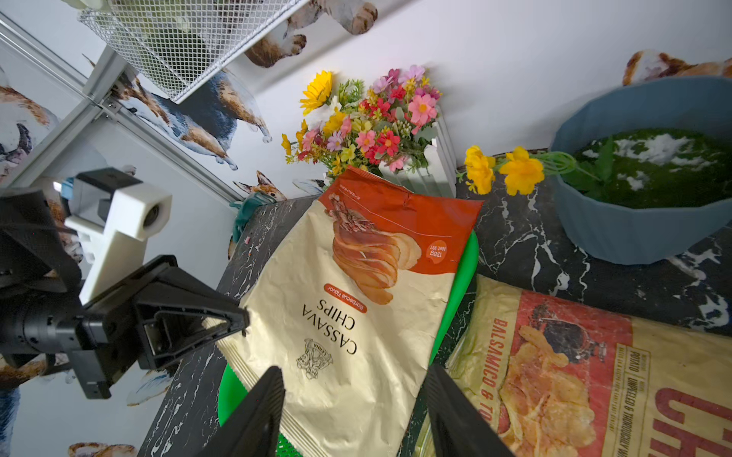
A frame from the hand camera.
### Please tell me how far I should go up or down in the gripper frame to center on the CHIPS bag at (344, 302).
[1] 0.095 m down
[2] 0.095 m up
1

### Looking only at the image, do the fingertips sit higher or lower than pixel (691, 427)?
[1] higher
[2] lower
1

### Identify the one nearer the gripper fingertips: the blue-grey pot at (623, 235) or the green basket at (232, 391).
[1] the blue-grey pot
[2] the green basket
1

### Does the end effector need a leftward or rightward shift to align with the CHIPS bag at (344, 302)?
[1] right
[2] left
2

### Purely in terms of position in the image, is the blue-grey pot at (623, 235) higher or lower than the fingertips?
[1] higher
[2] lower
1

